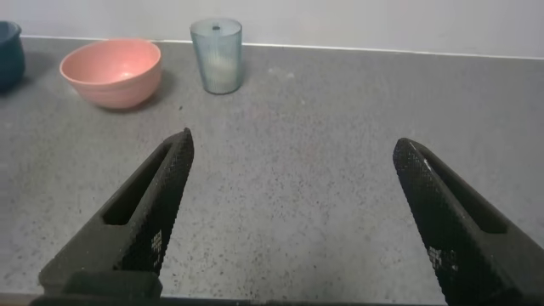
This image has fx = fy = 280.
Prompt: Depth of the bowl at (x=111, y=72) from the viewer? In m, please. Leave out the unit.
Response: 0.485

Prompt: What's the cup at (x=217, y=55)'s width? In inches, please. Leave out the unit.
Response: 2.9

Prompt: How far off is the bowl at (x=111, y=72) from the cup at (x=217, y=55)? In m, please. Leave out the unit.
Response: 0.200

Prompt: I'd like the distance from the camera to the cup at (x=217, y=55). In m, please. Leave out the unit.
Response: 0.444

